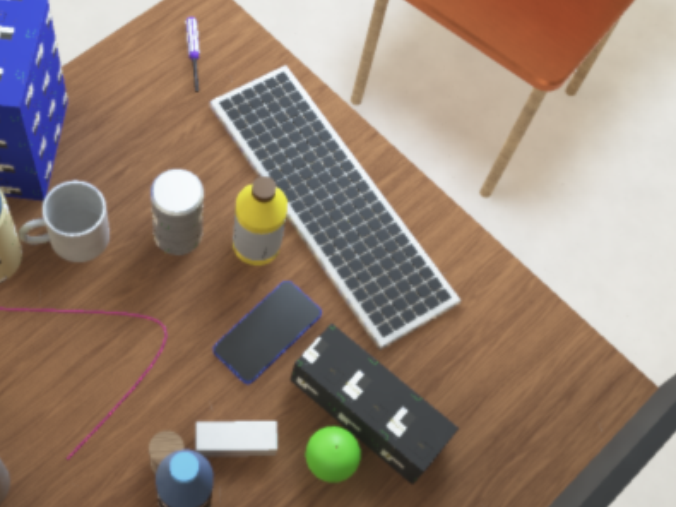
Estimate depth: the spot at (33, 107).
Maybe 1.22 metres.
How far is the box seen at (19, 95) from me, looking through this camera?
Close to 1.16 metres.
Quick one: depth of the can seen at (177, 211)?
About 1.24 metres.
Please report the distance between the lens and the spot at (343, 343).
Close to 1.25 metres.
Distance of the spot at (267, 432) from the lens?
1.23 metres from the camera.
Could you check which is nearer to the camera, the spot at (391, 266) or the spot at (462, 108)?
Going with the spot at (391, 266).
